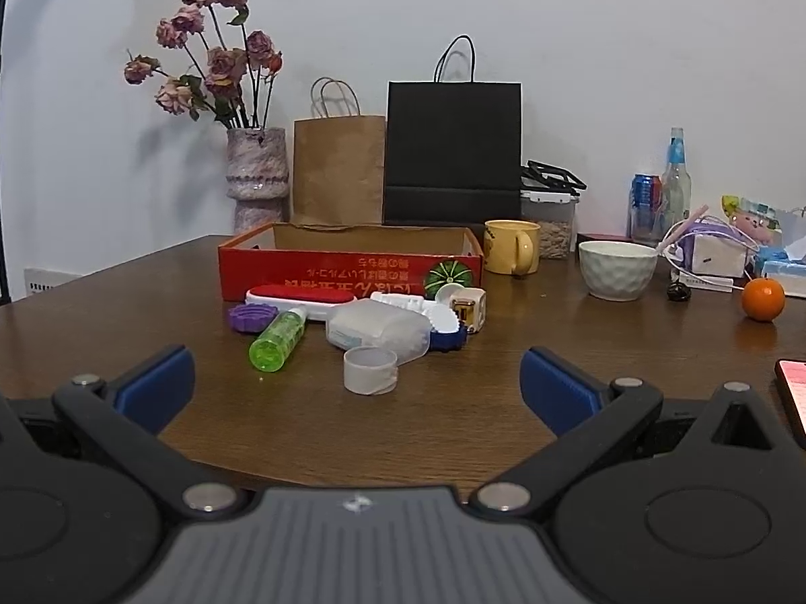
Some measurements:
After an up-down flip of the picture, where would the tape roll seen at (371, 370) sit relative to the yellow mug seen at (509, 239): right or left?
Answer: Left.
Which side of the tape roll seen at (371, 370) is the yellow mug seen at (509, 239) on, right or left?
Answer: Right.
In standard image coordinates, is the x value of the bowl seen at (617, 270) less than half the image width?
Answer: No.
